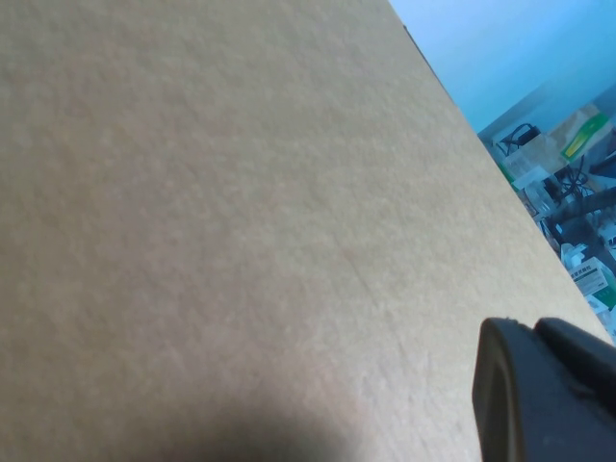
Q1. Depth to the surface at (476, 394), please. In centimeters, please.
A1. 11.6 cm

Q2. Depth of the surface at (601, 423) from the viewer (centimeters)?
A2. 7.8 cm

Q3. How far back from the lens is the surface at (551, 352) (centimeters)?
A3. 9.9 cm

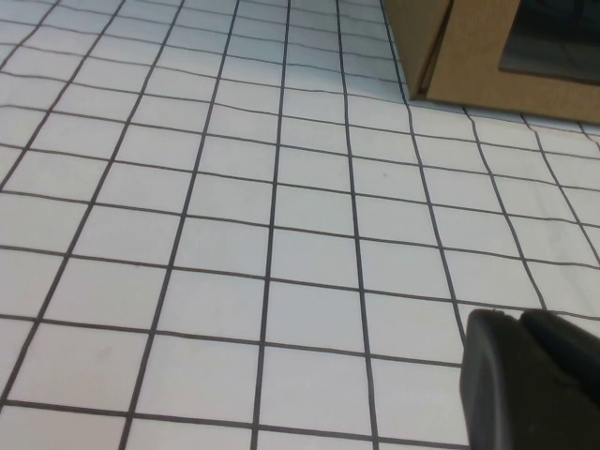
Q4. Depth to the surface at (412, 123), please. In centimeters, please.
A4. 39.8 cm

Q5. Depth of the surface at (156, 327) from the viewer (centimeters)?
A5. 24.2 cm

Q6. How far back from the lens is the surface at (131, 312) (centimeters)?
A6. 24.5 cm

